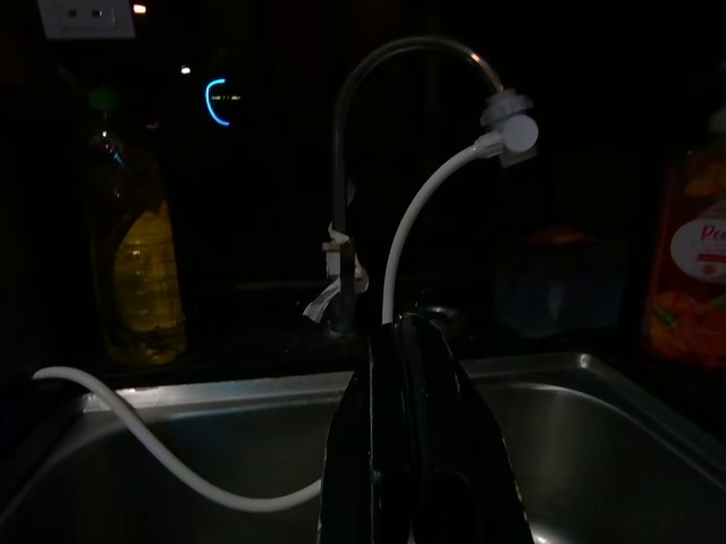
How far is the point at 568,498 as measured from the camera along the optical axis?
45.1 cm

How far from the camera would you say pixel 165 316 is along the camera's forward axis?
18.32 inches

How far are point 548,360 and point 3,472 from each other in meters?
0.49

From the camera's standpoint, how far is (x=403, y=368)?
82 mm

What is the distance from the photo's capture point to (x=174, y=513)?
1.376 feet

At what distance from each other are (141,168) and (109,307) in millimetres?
149

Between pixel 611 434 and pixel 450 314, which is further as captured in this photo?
pixel 450 314

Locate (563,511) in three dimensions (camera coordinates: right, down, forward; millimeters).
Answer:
(201, 247, 457)

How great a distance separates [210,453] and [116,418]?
0.09 metres

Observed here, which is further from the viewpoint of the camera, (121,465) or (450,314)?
(450,314)

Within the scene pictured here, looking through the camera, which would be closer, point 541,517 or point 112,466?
point 112,466

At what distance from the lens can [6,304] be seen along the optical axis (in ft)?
1.31

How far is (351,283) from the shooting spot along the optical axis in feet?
1.47

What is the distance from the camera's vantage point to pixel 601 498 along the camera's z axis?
423mm

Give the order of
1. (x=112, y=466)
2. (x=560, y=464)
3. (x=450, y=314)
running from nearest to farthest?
(x=112, y=466)
(x=560, y=464)
(x=450, y=314)

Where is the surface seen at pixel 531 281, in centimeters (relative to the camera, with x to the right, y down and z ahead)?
(18.4, 1.7, 49.9)

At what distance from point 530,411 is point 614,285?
0.17m

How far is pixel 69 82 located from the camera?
1.301ft

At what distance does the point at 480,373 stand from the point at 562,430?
9.6 cm

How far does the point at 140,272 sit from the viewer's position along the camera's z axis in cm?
45.0

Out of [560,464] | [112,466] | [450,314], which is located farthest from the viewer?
[450,314]

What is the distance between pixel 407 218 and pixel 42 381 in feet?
1.23

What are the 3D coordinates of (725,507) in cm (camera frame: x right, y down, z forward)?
(26.0, 17.3, 32.8)
